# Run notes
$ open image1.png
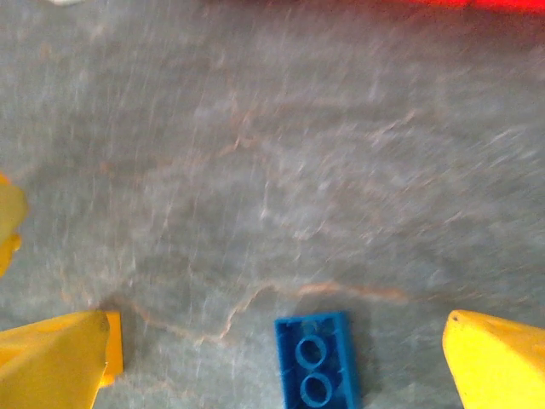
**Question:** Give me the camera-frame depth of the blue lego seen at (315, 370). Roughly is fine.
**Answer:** 15 centimetres

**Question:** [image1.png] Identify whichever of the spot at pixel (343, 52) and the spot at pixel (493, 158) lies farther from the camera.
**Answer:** the spot at pixel (343, 52)

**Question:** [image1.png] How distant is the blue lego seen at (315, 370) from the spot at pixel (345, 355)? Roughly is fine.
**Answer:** 2 centimetres

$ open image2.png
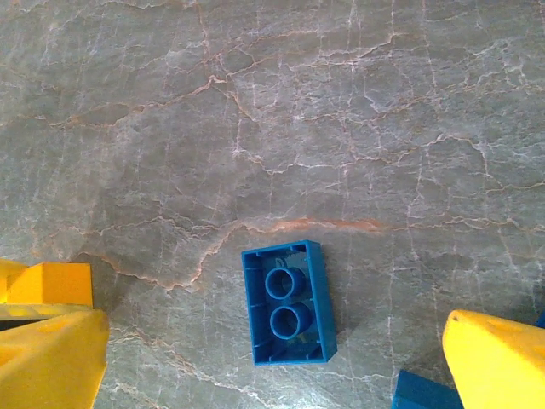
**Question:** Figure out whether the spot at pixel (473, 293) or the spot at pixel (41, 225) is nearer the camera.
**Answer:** the spot at pixel (473, 293)

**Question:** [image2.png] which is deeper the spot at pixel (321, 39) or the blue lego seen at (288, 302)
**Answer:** the spot at pixel (321, 39)

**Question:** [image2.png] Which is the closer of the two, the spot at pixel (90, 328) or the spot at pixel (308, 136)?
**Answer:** the spot at pixel (90, 328)

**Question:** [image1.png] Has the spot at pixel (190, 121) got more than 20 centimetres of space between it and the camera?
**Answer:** yes

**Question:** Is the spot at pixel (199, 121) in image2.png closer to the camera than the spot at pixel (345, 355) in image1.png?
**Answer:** no

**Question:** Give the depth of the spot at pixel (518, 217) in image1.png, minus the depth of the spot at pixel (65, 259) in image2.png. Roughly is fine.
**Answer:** -8 centimetres

